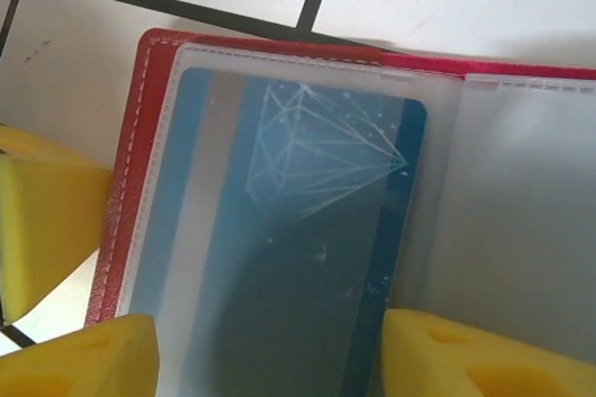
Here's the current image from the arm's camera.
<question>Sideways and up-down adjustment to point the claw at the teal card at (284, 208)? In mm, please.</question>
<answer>right: 3 and up: 16</answer>
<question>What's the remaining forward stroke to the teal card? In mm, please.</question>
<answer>18</answer>
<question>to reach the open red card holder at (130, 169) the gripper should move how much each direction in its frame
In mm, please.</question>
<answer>left: 32, up: 13 and forward: 39</answer>
